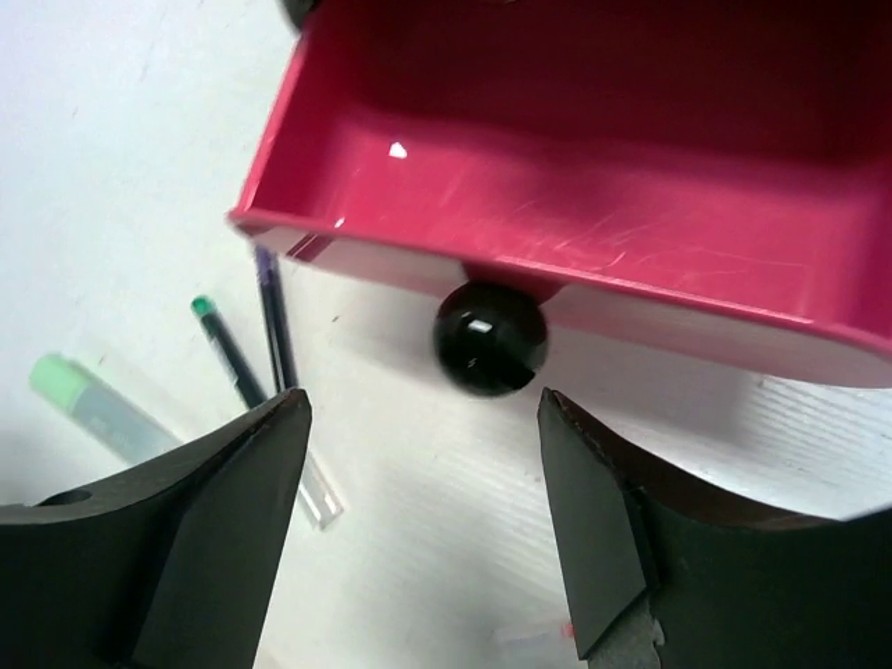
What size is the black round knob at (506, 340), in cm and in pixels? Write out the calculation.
Actual size ~ 2.8 cm
Edge pixels: (434, 340), (547, 340)
Size in pixels = 547 - 434 = 113 px
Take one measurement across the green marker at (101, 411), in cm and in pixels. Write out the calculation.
Actual size ~ 2.4 cm
Edge pixels: (88, 430), (116, 392)
Size in pixels = sqrt((116 - 88)**2 + (430 - 392)**2) = 47 px
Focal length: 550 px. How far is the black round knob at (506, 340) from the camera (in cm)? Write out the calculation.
Depth = focal length * actual size / size in pixels = 550 * 2.8 / 113 = 13.6 cm
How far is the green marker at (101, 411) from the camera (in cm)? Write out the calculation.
Depth = focal length * actual size / size in pixels = 550 * 2.4 / 47 = 28.1 cm
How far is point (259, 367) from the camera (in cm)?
28.0
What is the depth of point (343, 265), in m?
0.173
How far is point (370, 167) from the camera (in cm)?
18.9
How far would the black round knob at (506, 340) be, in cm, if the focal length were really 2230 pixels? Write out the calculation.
Depth = focal length * actual size / size in pixels = 2230 * 2.8 / 113 = 55.3 cm
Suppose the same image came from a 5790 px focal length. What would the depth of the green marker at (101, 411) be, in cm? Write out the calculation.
Depth = focal length * actual size / size in pixels = 5790 * 2.4 / 47 = 295.7 cm
